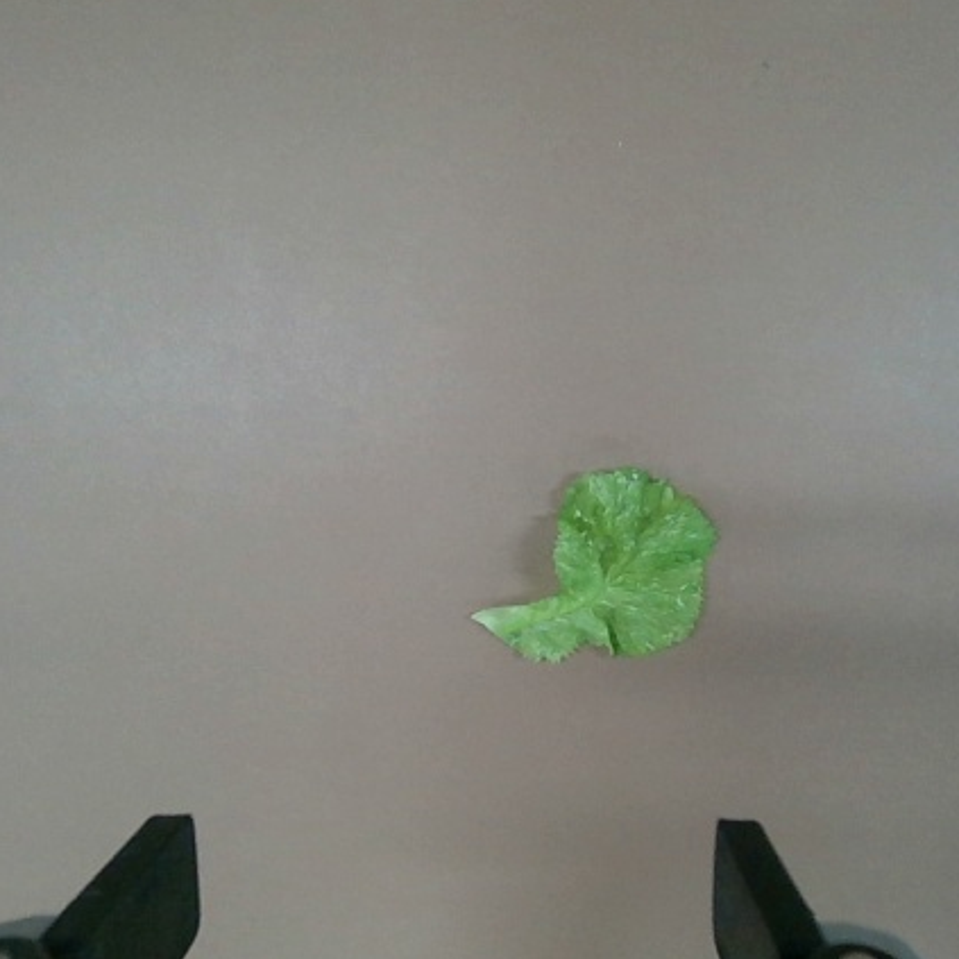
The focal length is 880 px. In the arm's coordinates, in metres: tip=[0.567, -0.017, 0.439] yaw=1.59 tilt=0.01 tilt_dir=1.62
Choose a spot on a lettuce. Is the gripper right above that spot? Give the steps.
Lettuce: pixel (613, 567)
Where the gripper would land: (490, 572)
Gap right in the image ≈ 0.082 m
Gap up in the image ≈ 0.004 m
Image right, in the arm's axes = (cos(yaw), sin(yaw)) = (cos(1.59), sin(1.59)) = (-0.019, 1.000)
Image up, in the arm's axes = (-sin(yaw), cos(yaw)) = (-1.000, -0.019)
Move = gap right * image right + gap up * image up = 0.082 * (-0.019, 1.000) + 0.004 * (-1.000, -0.019) = (-0.006, 0.082) m
Target = tip + move = (0.567, -0.017) + (-0.006, 0.082) = (0.561, 0.065) m
Distance to move = sqrt((-0.006)^2 + 0.082^2) = 0.082 m
Lined up (within 0.02 m)? 0.082 >= 0.02, so no
